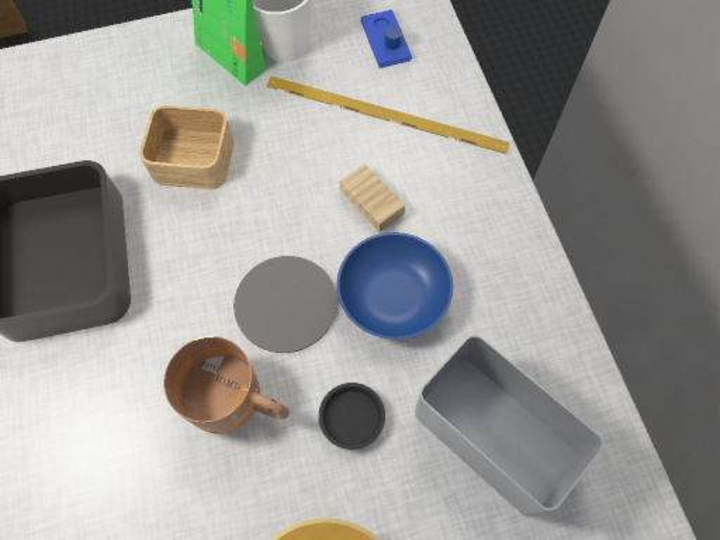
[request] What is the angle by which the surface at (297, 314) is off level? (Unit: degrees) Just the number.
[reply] 0
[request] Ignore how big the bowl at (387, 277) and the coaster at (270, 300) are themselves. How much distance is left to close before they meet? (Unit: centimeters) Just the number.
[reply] 1.4
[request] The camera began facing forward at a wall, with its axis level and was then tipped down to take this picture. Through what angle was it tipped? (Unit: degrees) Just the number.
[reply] 66
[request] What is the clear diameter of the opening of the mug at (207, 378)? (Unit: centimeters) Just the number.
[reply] 7.5
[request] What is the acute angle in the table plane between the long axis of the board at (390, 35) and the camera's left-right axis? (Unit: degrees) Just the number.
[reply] 73
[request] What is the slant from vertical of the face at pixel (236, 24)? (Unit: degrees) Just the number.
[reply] 13
